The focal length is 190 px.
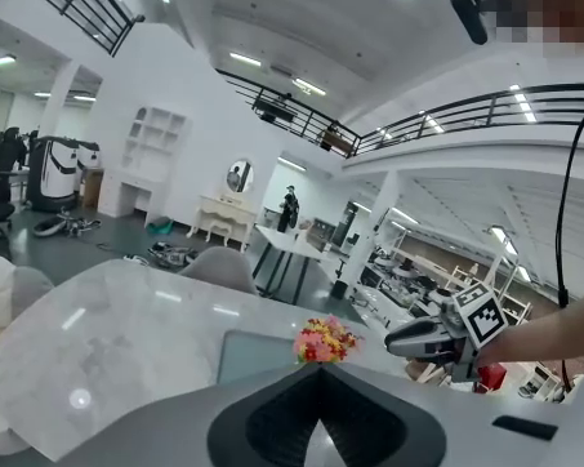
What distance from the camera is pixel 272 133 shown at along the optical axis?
3.481 m

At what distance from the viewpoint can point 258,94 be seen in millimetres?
4735

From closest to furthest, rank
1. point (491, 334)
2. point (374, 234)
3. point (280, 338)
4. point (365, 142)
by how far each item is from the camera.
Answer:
1. point (491, 334)
2. point (280, 338)
3. point (374, 234)
4. point (365, 142)

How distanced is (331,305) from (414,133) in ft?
11.694

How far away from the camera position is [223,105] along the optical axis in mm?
3145

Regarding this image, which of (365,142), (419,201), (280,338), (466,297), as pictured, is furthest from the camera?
(365,142)

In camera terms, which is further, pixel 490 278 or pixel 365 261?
pixel 365 261

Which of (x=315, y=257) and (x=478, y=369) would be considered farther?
(x=315, y=257)

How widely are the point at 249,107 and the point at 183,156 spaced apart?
139.7 centimetres

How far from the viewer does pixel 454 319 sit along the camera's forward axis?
22.3cm

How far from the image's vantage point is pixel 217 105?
10.233 ft

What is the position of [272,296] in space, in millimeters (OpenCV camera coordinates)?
(-241, 739, 2246)

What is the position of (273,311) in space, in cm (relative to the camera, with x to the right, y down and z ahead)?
(-7.4, 29.4, 70.4)

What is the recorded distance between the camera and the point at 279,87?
6757 mm

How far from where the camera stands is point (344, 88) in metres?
6.068

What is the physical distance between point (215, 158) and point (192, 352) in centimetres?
351.3

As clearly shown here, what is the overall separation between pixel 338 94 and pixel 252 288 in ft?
26.527

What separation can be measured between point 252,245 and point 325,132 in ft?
11.778

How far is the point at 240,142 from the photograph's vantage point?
3.371 metres

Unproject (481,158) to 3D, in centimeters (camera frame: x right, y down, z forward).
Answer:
(198.9, -92.3, 152.5)

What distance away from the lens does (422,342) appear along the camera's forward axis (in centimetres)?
22.8

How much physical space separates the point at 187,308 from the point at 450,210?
16.575ft
